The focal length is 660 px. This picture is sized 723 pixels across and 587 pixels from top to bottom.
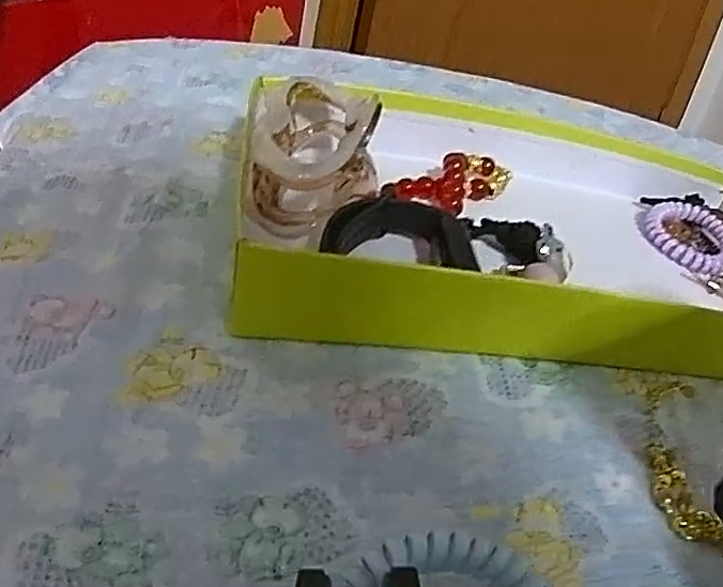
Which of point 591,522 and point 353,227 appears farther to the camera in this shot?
point 353,227

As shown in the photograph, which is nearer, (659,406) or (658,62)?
(659,406)

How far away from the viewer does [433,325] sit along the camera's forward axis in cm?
20.4

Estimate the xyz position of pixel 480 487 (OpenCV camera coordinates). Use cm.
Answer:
(3.2, 5.1, 16.9)

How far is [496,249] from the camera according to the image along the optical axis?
266 mm

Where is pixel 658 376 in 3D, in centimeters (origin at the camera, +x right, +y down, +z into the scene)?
(11.1, 2.8, 22.6)

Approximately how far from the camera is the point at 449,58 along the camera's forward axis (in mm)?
1087

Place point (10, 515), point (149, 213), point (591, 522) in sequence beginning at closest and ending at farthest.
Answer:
point (10, 515) → point (591, 522) → point (149, 213)

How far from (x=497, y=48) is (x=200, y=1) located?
579mm

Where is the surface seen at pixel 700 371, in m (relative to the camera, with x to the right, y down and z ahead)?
(0.130, 0.025, 0.228)

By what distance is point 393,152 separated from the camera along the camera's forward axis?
0.32 metres

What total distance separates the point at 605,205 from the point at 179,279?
0.743 ft

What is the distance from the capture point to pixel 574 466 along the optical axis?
0.594 ft

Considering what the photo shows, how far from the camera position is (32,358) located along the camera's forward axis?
0.580 ft

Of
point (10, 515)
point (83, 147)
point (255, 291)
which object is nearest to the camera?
point (10, 515)

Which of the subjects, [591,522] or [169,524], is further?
[591,522]

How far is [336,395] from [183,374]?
0.146 ft

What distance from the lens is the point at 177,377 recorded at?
182 millimetres

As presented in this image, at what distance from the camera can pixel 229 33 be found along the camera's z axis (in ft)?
2.58

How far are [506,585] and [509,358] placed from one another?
0.10 m

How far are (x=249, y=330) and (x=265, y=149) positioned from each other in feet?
0.24

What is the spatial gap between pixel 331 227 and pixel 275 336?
49mm

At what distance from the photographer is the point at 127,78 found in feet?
1.21
